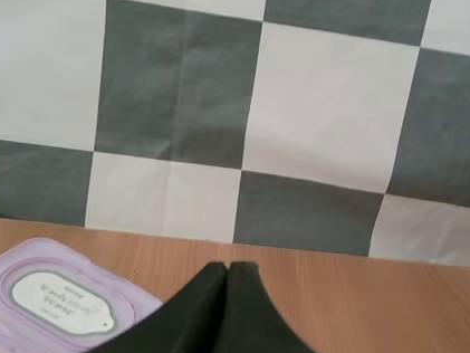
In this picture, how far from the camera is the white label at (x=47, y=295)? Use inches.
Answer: 10 inches.
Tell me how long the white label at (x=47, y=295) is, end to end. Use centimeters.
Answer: 7 centimeters.
